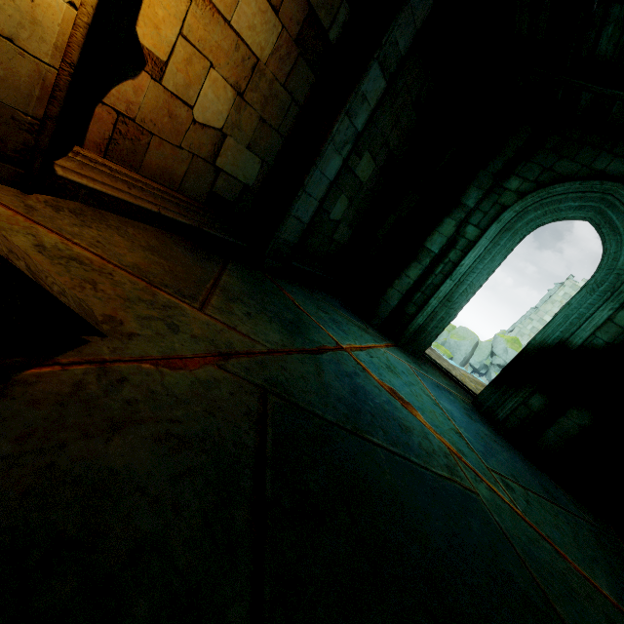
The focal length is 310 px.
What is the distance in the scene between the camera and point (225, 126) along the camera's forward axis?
13.2 feet

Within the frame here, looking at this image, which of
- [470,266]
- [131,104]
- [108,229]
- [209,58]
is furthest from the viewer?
[470,266]

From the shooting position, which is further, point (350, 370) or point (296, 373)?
point (350, 370)

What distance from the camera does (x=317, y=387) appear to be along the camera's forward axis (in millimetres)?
2836

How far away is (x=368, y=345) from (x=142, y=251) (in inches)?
139

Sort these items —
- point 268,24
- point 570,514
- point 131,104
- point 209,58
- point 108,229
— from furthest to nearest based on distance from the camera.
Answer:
1. point 570,514
2. point 268,24
3. point 209,58
4. point 131,104
5. point 108,229

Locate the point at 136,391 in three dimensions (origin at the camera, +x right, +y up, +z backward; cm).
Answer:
(-91, -41, -160)

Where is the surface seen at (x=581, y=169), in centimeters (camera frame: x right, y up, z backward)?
(460, 244, -532)

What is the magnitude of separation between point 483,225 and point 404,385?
3693 millimetres

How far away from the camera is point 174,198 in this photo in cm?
392

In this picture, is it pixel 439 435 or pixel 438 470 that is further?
pixel 439 435

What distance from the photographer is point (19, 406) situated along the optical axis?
4.00ft

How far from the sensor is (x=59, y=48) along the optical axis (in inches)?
91.7

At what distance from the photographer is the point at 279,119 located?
4.54 m

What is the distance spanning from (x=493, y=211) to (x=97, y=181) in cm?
631

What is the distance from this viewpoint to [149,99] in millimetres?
3295

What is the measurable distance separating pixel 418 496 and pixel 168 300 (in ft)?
8.12

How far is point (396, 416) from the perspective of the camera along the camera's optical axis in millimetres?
3357

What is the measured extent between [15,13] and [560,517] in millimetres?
6922

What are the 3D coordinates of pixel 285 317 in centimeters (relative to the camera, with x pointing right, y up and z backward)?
(-34, -7, -390)

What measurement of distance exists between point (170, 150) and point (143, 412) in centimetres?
337

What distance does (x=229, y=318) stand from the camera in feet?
9.69

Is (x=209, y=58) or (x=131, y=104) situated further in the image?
(x=209, y=58)
